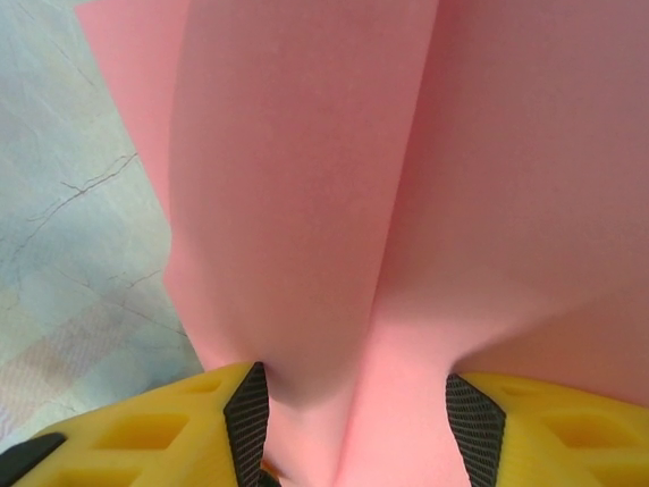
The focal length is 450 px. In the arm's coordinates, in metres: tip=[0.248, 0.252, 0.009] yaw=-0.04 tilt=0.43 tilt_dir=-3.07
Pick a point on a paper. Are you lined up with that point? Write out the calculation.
Paper: pixel (454, 112)
Going straight down, the gripper lands at: (368, 377)
Offset right in the image ≈ 0.013 m
Offset up in the image ≈ 0.059 m
Image right, in the arm's axes = (cos(yaw), sin(yaw)) = (cos(-0.04), sin(-0.04)) = (0.999, -0.040)
Image up, in the arm's axes = (-sin(yaw), cos(yaw)) = (0.040, 0.999)
Move = offset right · image right + offset up · image up = 0.013 · (0.999, -0.040) + 0.059 · (0.040, 0.999) = (0.015, 0.058) m
New position = tip + move = (0.248, 0.252) + (0.015, 0.058) = (0.263, 0.310) m
Distance to move = √(0.015² + 0.058²) = 0.060 m
Lined up (within 0.02 m)? 0.060 ≥ 0.02, so no
